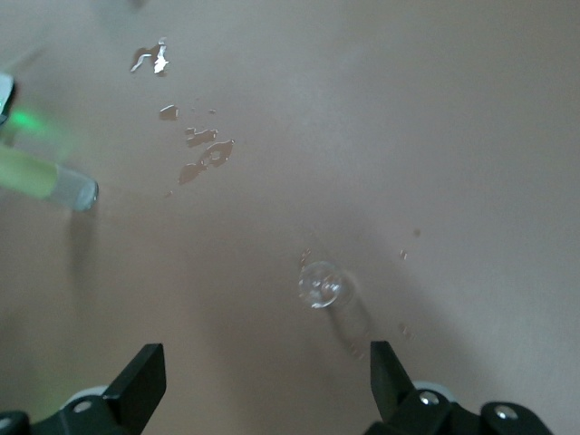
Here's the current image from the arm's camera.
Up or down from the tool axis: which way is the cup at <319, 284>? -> down
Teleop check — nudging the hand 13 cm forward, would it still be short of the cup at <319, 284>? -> yes
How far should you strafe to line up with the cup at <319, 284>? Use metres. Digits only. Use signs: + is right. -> +0.049
